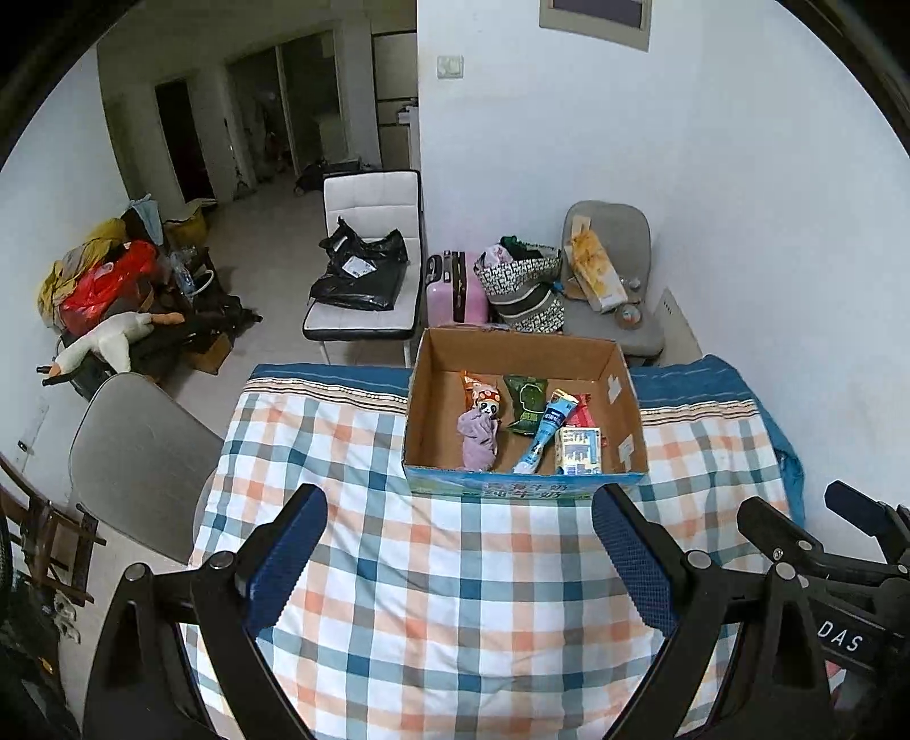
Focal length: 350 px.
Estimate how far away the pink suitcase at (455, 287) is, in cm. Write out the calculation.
True size ≈ 20.2 cm
Endpoints: (426, 289), (482, 287)
Apparent size = sqrt((482 - 426)^2 + (289 - 287)^2) = 56 px
Depth = focal length * true size / apparent size = 350 * 20.2 / 56 = 126.2 cm
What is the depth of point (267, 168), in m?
3.579
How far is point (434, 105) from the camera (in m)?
0.930
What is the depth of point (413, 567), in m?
0.439
